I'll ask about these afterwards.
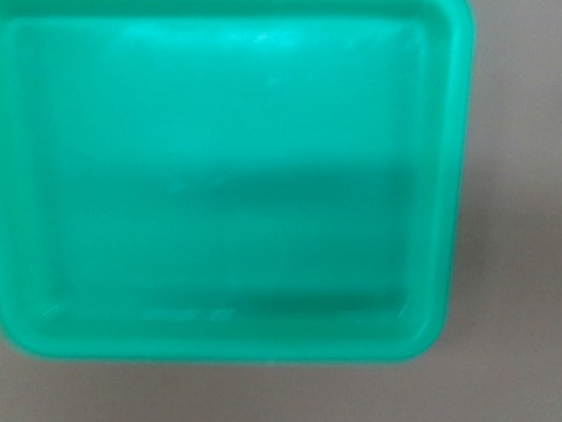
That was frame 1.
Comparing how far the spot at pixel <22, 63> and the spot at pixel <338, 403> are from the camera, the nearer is the spot at pixel <22, 63>.
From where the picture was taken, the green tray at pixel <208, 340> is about 43 centimeters away.
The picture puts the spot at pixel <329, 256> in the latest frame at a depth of 43 centimeters.
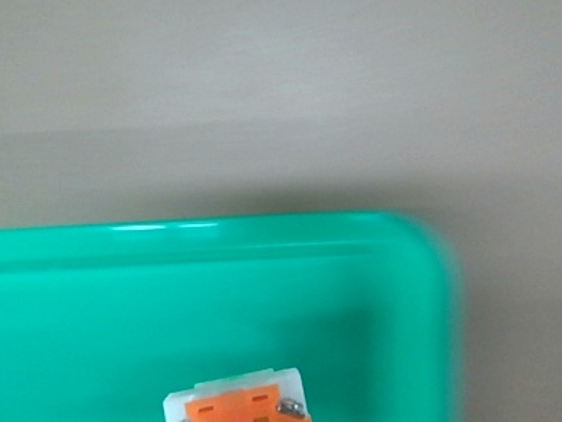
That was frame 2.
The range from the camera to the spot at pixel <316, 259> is 27 centimeters.
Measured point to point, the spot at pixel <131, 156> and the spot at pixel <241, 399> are 16 centimeters apart.
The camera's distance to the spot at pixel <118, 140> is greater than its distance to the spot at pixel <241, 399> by 12 centimeters.
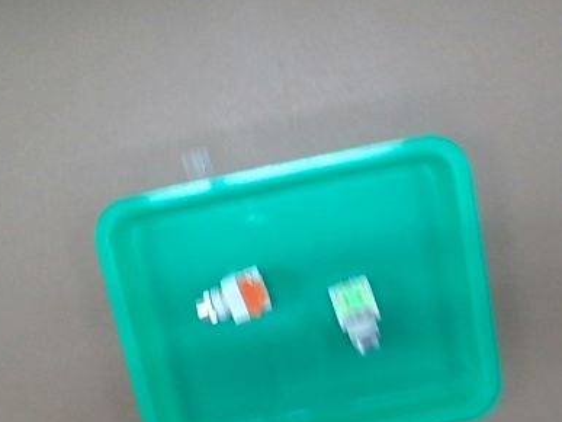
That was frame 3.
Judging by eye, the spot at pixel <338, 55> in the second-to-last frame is 26 centimeters from the camera.
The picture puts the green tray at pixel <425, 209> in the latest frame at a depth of 51 centimeters.
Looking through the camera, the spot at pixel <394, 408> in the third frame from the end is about 47 centimeters away.
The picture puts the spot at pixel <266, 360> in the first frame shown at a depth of 45 centimeters.
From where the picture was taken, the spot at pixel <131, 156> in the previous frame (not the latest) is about 27 centimeters away.
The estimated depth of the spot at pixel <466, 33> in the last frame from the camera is 50 centimeters.
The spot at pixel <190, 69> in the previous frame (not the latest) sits 26 centimeters from the camera.
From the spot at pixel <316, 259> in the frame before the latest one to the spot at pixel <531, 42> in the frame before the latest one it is 14 centimeters.
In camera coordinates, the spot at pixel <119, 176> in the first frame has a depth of 42 centimeters.
